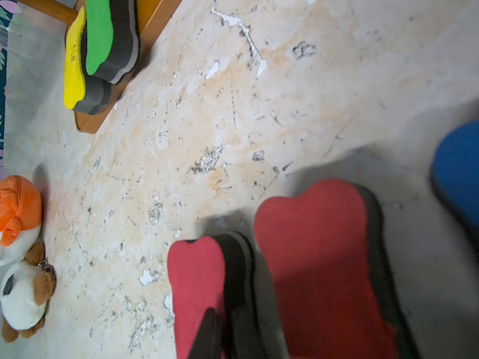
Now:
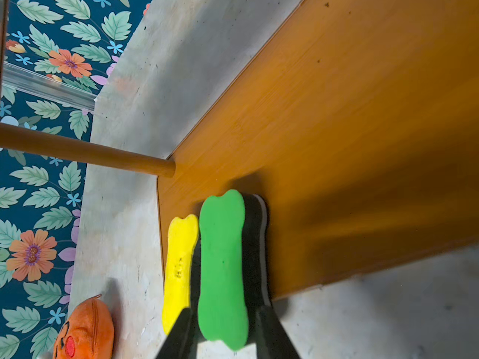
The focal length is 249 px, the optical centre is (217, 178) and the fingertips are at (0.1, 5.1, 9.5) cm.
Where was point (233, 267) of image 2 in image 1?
[104, 5]
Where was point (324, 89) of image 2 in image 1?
out of view
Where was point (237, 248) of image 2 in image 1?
out of view
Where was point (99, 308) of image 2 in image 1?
[22, 178]
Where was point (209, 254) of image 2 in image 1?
[88, 16]
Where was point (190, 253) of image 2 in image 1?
[78, 31]
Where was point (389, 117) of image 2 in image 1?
out of view
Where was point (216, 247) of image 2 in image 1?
[95, 7]
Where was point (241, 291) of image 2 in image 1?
[108, 14]
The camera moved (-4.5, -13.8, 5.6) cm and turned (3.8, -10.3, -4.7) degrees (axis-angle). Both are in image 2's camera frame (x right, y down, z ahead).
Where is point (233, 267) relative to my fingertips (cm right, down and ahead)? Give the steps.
Same point in image 1: (104, 5)
Lens distortion: small, but non-square pixels can throw off triangulation
Depth ≈ 12.4 cm
Right of the camera ≈ 0.8 cm
Down from the camera ≈ 4.1 cm
Offset = (right, down, depth) - fingertips = (0.8, 4.1, 12.4) - (0.1, 5.1, 9.5) = (0.7, -1.0, 2.9) cm
If I closed now, would that point be between the fingertips? no
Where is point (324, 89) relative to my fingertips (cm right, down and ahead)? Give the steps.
Same point in image 1: out of view, so can't triangulate
Depth ≈ 12.6 cm
Right of the camera ≈ 5.4 cm
Down from the camera ≈ -4.2 cm
Offset = (right, down, depth) - fingertips = (5.4, -4.2, 12.6) - (0.1, 5.1, 9.5) = (5.3, -9.3, 3.1) cm
If I closed now, would that point be between the fingertips? no
